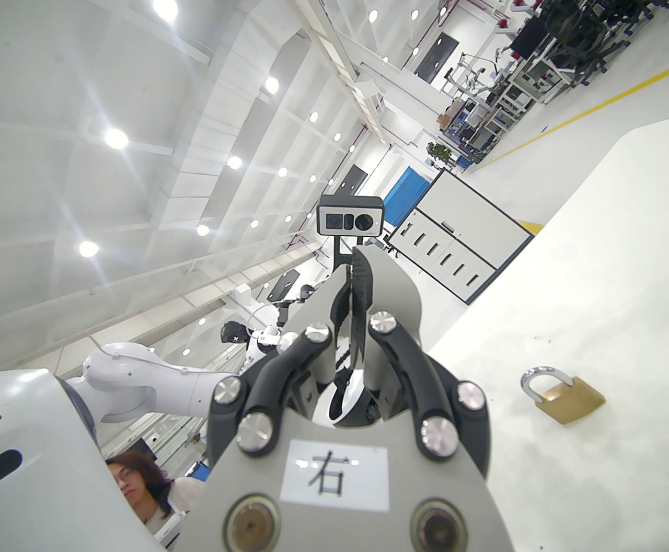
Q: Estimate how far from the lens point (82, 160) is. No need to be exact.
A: 248 centimeters.
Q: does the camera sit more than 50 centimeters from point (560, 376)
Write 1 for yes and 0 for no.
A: 0
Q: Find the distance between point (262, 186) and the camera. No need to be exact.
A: 496 centimeters.
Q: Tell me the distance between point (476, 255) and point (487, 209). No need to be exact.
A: 33 centimeters.
